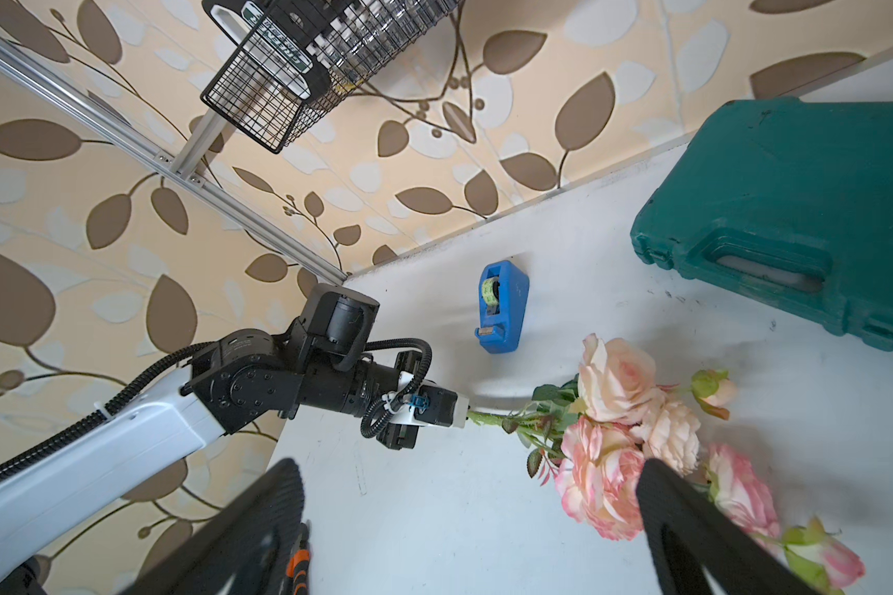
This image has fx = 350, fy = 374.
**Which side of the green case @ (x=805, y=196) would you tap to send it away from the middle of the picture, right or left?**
left

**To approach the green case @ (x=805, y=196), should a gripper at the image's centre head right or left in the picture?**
right

